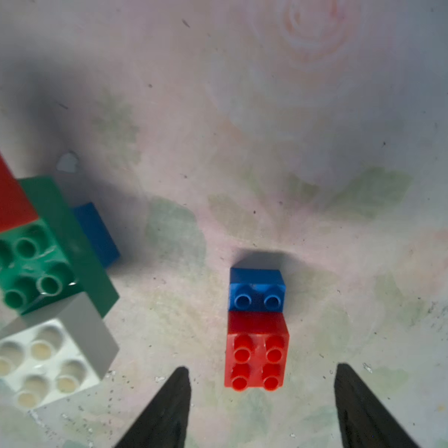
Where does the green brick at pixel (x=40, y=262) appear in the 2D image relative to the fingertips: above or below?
Above.
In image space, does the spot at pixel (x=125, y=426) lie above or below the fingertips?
Below.
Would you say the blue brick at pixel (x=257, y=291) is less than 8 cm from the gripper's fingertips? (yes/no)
Yes.
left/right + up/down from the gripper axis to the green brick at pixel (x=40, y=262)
Left 9.1 cm / up 2.9 cm.
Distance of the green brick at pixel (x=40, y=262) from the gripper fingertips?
9.9 cm.
